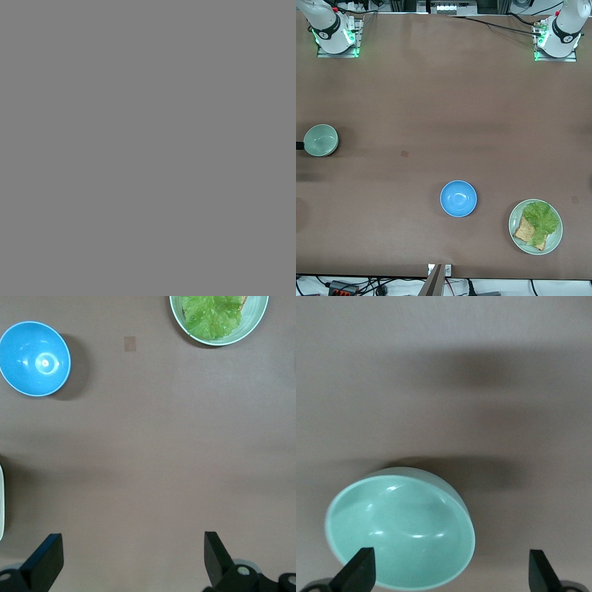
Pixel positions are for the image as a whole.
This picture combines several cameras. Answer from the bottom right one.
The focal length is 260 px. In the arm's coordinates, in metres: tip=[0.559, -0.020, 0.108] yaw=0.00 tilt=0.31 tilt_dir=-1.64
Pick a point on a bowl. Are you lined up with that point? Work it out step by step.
Bowl: pixel (400, 538)
Going straight down, the gripper lands at: (462, 471)
Gap right in the picture ≈ -0.069 m
Gap up in the picture ≈ -0.072 m
Picture right, in the arm's axes = (cos(yaw), sin(yaw)) = (cos(0.00), sin(0.00)) = (1.000, 0.000)
Picture up, in the arm's axes = (-sin(yaw), cos(yaw)) = (0.000, 1.000)
Move = gap right × picture right + gap up × picture up = -0.069 × (1.000, 0.000) + (-0.072) × (0.000, 1.000) = (-0.069, -0.072) m
Target = tip + move = (0.559, -0.020) + (-0.069, -0.072) = (0.490, -0.092) m
Distance to move = √((-0.069)² + (-0.072)²) = 0.100 m
Lined up (within 0.02 m)? 0.100 ≥ 0.02, so no
